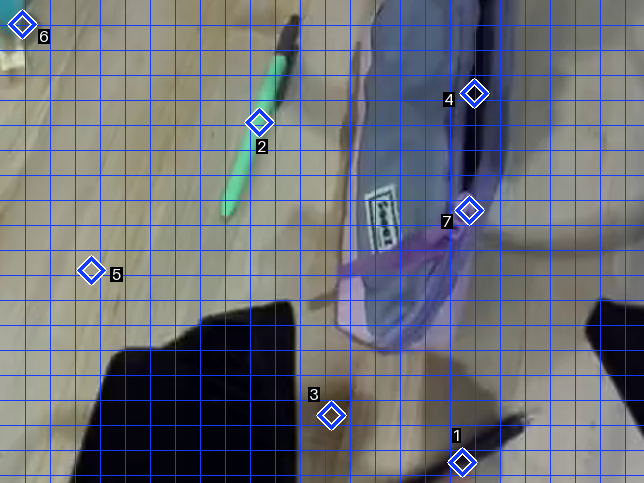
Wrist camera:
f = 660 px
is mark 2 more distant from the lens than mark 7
Yes.

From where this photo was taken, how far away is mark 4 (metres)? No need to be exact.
0.34

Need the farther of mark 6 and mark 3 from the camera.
mark 6

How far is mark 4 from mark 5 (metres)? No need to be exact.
0.23

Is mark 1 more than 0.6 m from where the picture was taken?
No.

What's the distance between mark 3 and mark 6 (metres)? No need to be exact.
0.32

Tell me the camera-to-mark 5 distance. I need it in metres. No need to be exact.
0.38

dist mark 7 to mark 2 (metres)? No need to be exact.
0.16

